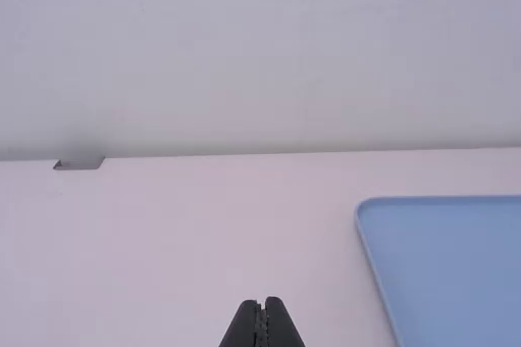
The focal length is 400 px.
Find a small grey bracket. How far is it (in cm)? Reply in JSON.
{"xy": [90, 162], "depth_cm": 56.8}
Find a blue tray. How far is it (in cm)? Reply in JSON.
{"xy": [479, 277], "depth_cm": 36.1}
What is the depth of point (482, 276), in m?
0.361
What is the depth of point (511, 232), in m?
0.414
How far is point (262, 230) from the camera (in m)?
0.429
